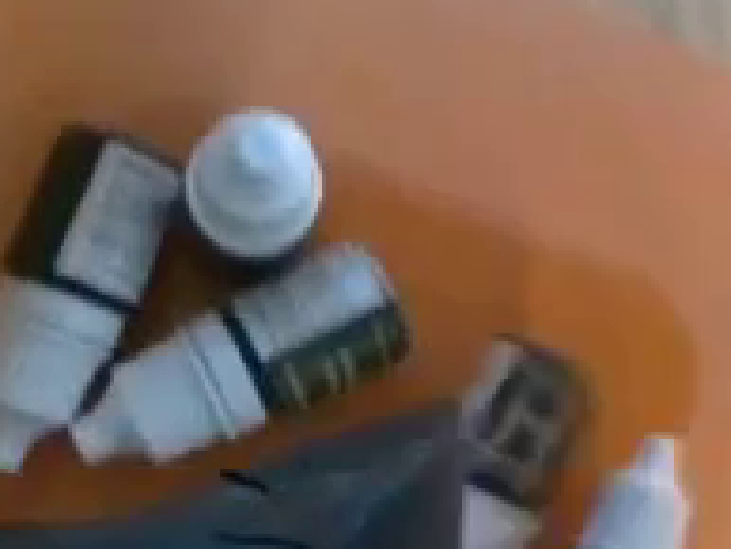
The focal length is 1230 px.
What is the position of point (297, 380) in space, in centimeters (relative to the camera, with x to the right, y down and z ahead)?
(-0.8, 1.4, 16.6)

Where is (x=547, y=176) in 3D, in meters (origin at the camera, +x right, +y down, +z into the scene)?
(0.030, -0.016, 0.195)

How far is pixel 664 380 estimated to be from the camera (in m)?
0.192

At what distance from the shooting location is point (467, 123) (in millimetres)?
195

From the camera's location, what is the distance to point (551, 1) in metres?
0.201

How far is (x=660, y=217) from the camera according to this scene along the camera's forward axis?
0.197 metres

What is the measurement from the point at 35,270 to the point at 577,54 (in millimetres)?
92

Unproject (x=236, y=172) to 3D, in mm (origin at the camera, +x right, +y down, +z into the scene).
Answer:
(-15, -13, 157)

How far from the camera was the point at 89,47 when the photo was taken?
0.190 metres

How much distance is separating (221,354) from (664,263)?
0.248ft

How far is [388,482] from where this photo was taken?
87 mm

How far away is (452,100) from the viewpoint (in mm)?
195

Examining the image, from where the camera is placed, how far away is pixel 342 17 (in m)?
0.196

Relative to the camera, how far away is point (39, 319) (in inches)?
6.40
